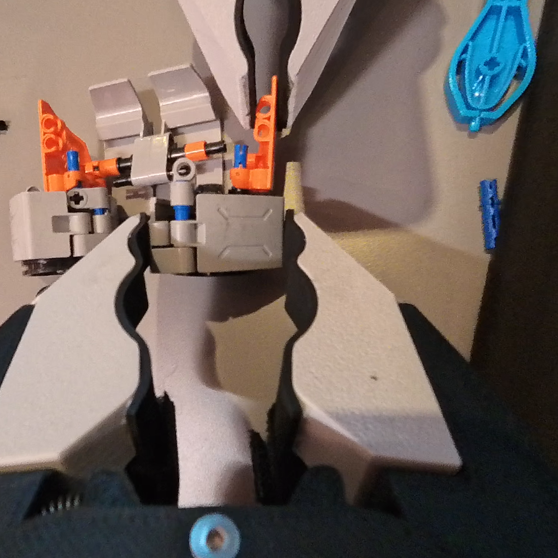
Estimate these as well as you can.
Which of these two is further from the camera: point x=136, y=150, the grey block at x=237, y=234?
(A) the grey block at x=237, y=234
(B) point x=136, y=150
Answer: B
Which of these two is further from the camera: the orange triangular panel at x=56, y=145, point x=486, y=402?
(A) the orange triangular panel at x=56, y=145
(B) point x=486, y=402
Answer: A
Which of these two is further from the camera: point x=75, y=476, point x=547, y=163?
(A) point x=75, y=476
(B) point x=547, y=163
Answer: B
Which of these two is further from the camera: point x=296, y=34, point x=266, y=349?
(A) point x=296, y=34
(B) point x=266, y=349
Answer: B
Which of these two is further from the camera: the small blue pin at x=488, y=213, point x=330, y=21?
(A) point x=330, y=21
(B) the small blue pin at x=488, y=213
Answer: B
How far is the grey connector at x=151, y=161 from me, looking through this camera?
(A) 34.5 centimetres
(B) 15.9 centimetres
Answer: B
